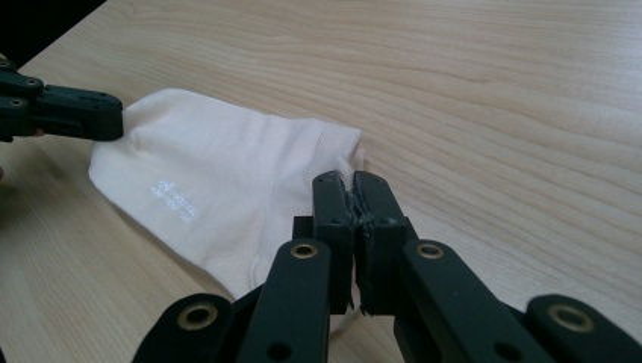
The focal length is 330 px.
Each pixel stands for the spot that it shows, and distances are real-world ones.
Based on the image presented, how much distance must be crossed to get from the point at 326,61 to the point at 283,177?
104 millimetres

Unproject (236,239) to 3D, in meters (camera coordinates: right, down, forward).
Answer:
(-0.037, 0.026, 0.148)

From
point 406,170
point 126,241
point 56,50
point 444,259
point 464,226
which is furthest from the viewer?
point 56,50

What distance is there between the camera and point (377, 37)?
21.7 cm

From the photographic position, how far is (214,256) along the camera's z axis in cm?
14.7

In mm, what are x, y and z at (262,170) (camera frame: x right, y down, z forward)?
(-28, -5, 162)

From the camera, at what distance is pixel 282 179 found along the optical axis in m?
0.153

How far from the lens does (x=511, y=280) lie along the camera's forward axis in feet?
0.393

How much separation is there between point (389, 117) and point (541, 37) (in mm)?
93

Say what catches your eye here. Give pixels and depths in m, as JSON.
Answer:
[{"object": "sock", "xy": [220, 188], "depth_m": 0.166}]

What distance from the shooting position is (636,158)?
12.9 centimetres

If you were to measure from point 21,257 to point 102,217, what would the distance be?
56 mm

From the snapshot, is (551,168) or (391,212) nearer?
(391,212)

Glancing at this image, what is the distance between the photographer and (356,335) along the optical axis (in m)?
0.125

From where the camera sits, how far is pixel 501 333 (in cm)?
4.9

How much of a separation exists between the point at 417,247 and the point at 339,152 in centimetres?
7.8

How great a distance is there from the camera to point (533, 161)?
0.462ft

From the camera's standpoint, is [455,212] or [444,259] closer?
[444,259]
